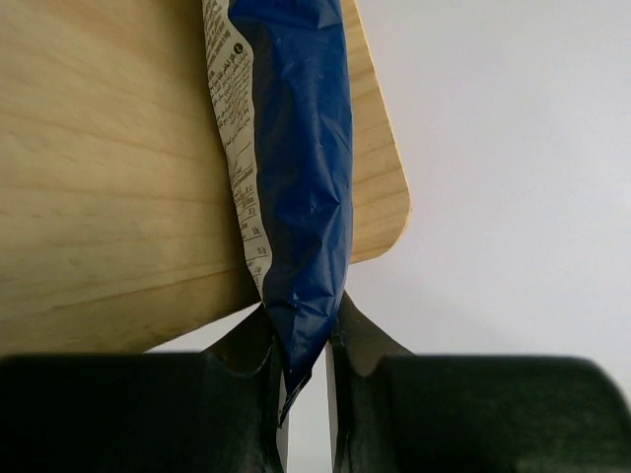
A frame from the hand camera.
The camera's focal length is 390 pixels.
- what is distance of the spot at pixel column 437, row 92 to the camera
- 12.1 in.
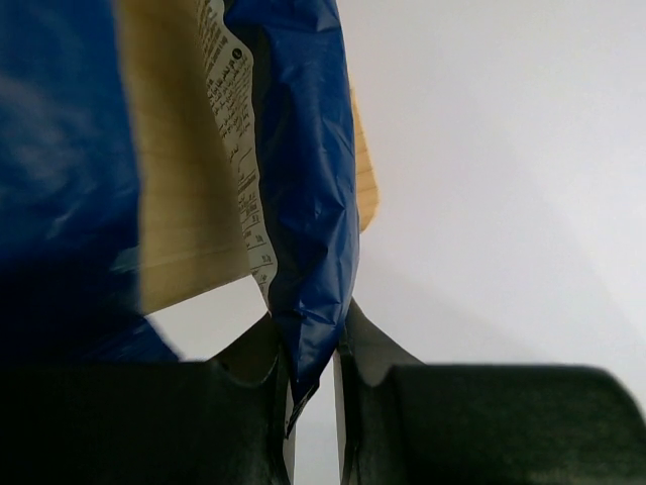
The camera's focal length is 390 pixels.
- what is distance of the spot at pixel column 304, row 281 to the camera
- 3.8 in.
